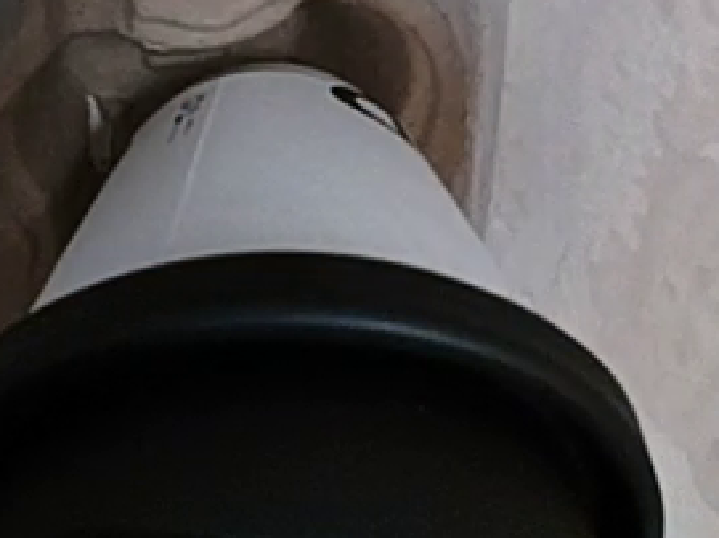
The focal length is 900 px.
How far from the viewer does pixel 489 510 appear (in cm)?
7.1

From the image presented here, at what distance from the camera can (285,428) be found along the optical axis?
0.071 meters

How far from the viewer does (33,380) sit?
0.239 feet

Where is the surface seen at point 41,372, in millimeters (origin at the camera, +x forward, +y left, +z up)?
(72, 27, -9)

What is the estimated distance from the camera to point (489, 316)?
78 millimetres

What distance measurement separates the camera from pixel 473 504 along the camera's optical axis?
70mm

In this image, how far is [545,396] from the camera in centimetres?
7.9

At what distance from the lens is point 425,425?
74 millimetres

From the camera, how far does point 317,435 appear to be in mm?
71

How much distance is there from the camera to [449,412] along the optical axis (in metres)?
0.077
